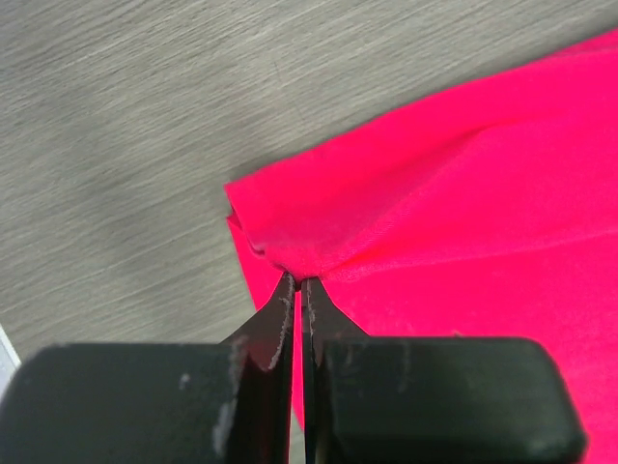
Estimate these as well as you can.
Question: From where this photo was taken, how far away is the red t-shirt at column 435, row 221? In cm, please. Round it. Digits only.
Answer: 24

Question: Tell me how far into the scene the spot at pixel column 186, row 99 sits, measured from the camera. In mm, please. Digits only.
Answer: 256

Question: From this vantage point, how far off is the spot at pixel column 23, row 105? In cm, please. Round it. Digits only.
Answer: 26

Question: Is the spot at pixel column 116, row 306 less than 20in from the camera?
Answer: yes

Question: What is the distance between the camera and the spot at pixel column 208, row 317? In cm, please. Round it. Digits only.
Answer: 28

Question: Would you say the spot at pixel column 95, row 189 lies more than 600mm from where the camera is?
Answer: no

